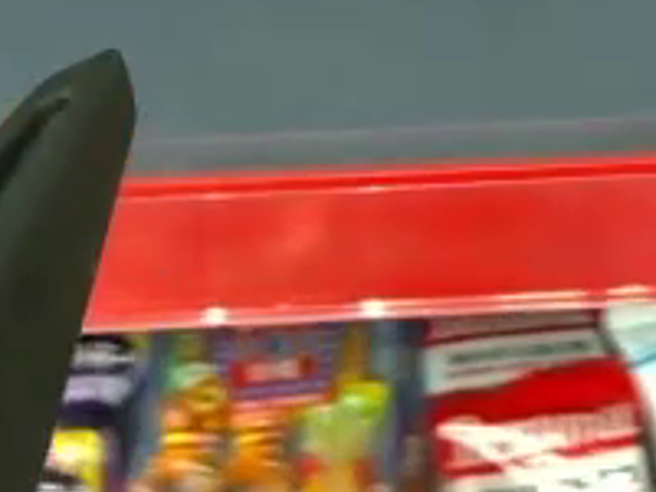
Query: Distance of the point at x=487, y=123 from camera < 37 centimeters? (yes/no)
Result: yes
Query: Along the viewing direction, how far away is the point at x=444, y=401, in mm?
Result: It's roughly 653 millimeters from the lens.
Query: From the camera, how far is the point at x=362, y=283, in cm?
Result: The camera is 27.5 centimeters from the point at x=362, y=283.
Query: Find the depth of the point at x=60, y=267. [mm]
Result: It's 112 millimeters away.
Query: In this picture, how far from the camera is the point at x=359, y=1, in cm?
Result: I'd say 31.2 centimeters.
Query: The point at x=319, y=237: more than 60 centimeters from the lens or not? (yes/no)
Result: no
